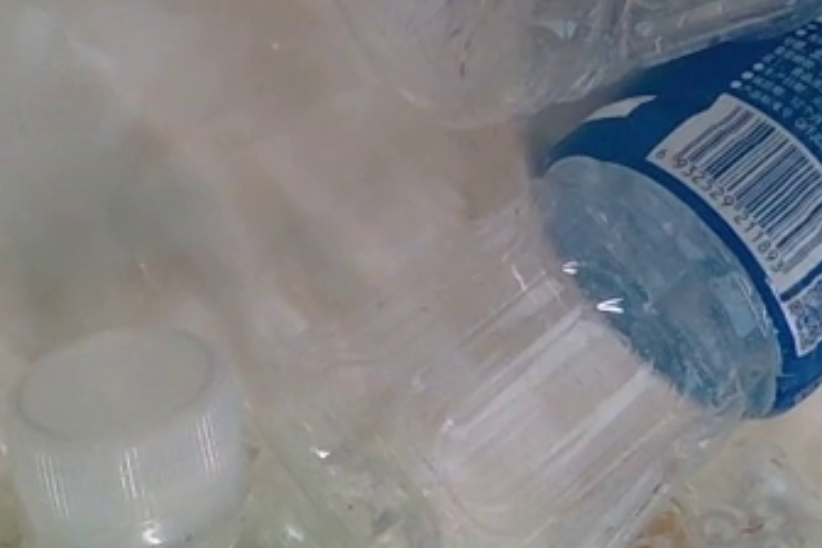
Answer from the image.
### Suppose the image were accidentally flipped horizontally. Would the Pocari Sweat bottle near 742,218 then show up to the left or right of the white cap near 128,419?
left

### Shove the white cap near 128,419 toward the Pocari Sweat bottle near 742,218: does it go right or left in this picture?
right

